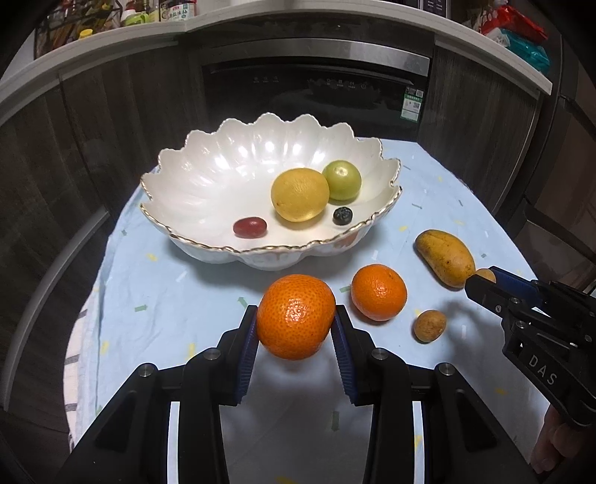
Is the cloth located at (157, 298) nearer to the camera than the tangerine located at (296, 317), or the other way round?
The tangerine.

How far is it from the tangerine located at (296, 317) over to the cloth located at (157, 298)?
15.4 cm.

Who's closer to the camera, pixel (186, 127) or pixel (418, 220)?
Pixel (418, 220).

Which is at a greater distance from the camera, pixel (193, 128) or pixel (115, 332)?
Pixel (193, 128).

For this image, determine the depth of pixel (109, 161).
34.8 cm.

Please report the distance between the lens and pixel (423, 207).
27.5 cm.

